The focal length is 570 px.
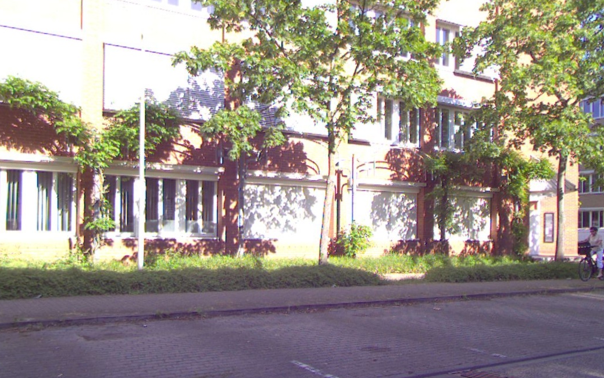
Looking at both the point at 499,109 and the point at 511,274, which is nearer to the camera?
the point at 511,274

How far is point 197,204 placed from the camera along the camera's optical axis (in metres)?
18.8

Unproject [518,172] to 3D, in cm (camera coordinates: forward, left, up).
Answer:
(2623, -950, 66)

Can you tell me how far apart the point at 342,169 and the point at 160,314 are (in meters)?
13.5

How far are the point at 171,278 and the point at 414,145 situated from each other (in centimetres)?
1453

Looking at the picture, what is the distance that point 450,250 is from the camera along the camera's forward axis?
929 inches

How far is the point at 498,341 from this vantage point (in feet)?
26.8

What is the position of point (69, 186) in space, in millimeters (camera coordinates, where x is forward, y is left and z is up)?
(16310, 6820, 56)

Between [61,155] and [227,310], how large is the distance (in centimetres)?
872

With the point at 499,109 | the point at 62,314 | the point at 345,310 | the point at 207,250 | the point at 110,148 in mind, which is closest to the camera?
the point at 62,314

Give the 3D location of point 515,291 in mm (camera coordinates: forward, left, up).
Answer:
(14280, -5178, -2400)

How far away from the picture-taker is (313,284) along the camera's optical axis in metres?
14.0

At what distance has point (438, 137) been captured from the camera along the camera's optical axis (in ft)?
84.1

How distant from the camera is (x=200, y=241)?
18.5 m

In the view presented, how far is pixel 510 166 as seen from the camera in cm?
2622

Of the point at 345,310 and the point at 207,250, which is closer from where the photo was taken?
the point at 345,310

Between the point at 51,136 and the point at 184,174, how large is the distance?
4.21 meters

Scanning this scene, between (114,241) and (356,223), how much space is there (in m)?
8.55

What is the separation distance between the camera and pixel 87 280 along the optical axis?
11351 mm

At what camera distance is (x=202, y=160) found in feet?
61.1

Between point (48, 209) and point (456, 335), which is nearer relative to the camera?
point (456, 335)

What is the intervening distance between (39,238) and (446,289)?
11000mm

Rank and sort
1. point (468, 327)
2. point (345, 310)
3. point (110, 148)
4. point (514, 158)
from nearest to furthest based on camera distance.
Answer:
point (468, 327) < point (345, 310) < point (110, 148) < point (514, 158)
